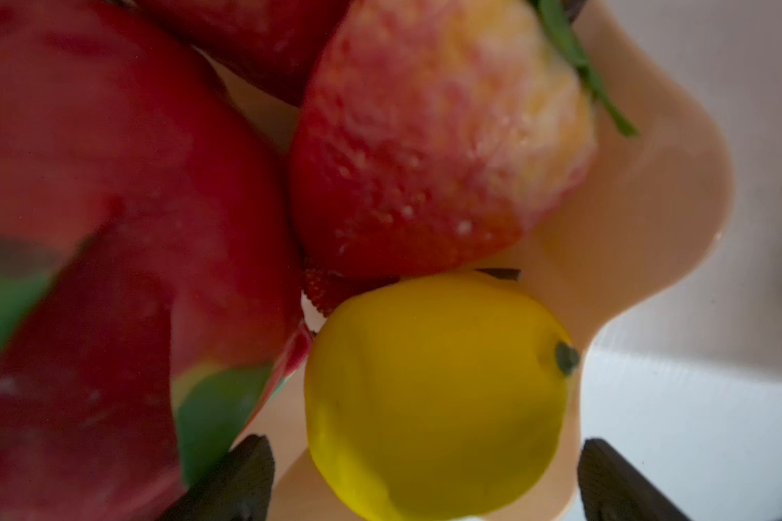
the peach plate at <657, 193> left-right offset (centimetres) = right: 5.0
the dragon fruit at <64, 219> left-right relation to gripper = left
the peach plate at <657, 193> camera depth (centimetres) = 7.6
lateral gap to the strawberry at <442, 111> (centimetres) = right: 0.3
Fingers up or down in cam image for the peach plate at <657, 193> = up
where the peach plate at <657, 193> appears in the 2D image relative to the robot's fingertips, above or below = above
